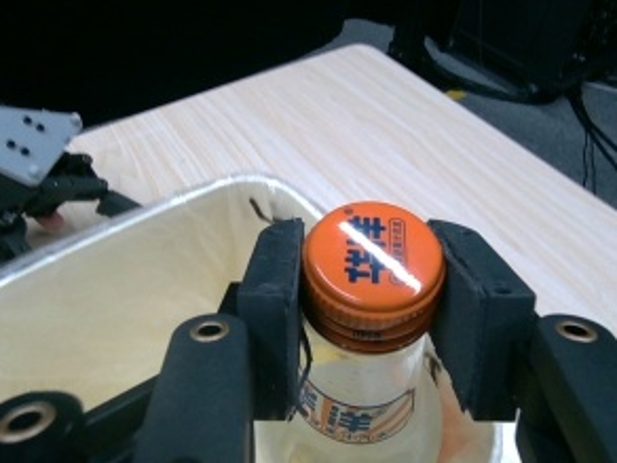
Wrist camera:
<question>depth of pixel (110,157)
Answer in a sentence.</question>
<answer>The depth of pixel (110,157) is 435 mm.</answer>
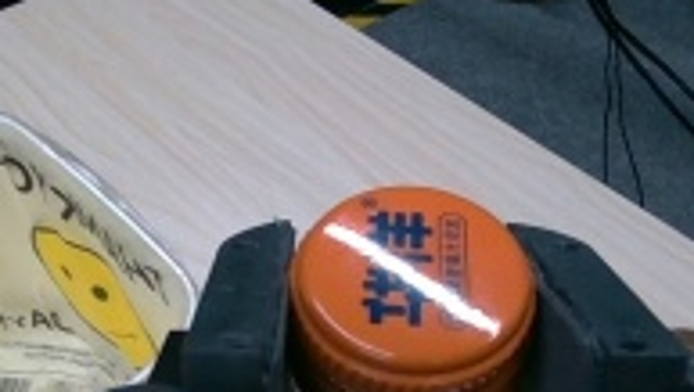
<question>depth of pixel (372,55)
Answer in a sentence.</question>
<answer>The depth of pixel (372,55) is 612 mm.</answer>
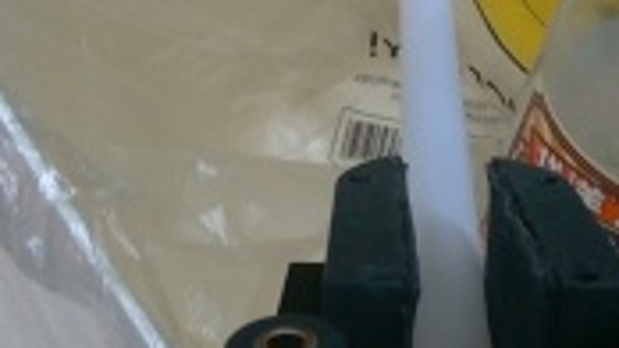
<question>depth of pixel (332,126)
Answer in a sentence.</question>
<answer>The depth of pixel (332,126) is 285 mm.</answer>
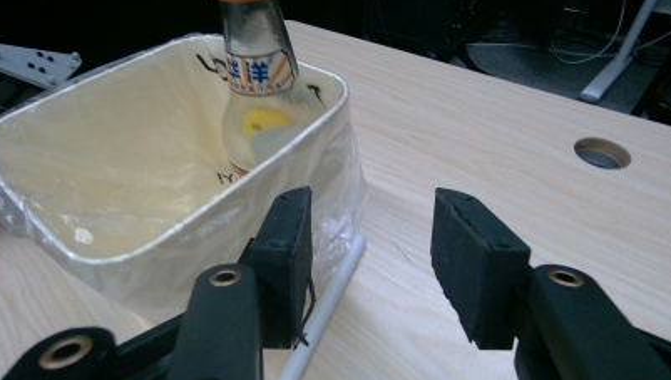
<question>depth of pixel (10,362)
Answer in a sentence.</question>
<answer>The depth of pixel (10,362) is 255 mm.</answer>
